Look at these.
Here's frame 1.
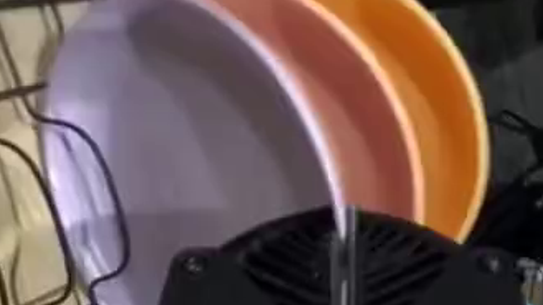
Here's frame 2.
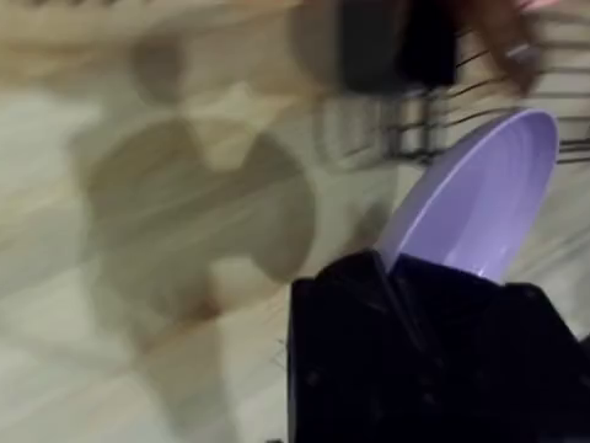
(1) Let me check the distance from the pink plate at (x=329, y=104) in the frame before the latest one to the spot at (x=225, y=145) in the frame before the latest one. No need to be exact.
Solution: Roughly 5 cm.
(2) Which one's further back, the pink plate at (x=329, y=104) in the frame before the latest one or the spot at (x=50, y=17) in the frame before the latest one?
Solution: The spot at (x=50, y=17) in the frame before the latest one.
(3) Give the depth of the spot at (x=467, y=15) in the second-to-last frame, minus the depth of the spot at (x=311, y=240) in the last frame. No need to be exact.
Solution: 189 cm.
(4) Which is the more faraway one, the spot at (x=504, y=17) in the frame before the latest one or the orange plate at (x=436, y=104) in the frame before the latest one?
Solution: The spot at (x=504, y=17) in the frame before the latest one.
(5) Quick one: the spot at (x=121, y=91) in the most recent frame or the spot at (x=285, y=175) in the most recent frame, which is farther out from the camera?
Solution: The spot at (x=285, y=175) in the most recent frame.
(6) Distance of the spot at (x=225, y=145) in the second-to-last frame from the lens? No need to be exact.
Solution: Roughly 23 cm.
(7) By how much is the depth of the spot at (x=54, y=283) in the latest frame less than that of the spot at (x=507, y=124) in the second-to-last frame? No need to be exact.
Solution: 215 cm.
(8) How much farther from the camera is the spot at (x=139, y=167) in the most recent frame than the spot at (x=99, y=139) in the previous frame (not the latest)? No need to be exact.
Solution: 10 cm.
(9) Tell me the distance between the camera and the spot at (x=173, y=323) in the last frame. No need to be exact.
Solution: Roughly 39 cm.
